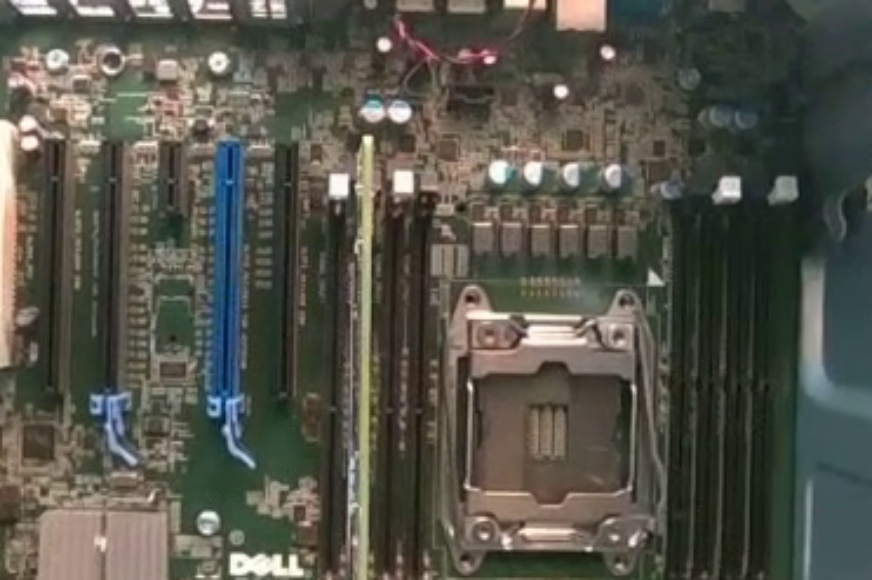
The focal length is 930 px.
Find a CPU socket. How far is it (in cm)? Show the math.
Pixel: (546, 435)
Endpoints: (548, 549), (552, 314)
Size in the image = √((552 - 548)² + (549 - 314)²) = 235 px
Physical size ≈ 8.4 cm
Depth = focal length × physical size / size in the image = 930 × 8.4 / 235 = 33.2 cm
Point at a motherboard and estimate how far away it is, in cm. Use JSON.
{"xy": [327, 327], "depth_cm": 33.5}
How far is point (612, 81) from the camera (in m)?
0.338
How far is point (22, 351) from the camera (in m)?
0.334
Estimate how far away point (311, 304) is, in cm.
33.5
